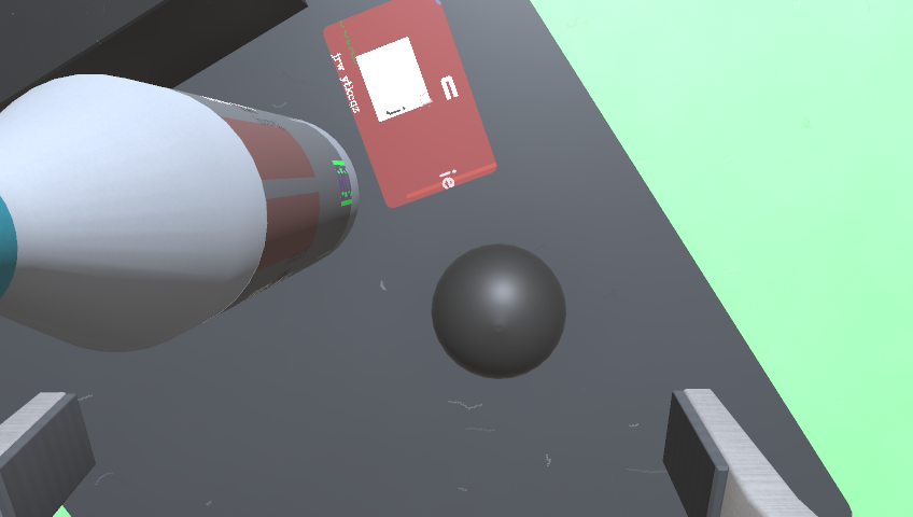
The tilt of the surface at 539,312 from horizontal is 37°.
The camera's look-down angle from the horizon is 81°.
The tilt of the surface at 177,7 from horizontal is 90°.
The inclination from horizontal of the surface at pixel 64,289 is 60°.
